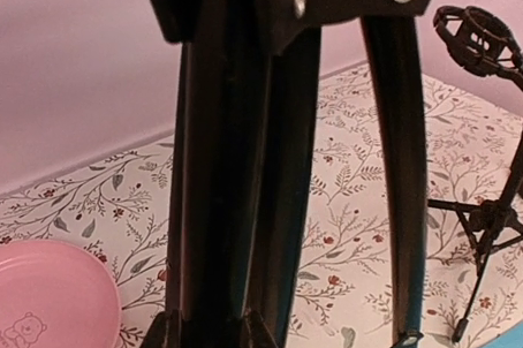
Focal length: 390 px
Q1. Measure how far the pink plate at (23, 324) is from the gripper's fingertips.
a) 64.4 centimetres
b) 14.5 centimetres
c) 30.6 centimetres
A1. c

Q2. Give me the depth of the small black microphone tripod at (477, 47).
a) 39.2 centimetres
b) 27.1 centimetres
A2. b

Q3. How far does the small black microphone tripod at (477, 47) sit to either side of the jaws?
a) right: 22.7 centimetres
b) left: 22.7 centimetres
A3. a

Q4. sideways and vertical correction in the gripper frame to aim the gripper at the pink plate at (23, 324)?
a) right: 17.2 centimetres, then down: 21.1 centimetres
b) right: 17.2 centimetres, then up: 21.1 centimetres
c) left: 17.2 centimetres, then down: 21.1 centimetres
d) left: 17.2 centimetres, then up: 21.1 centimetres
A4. c

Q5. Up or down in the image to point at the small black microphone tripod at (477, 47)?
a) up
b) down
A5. a

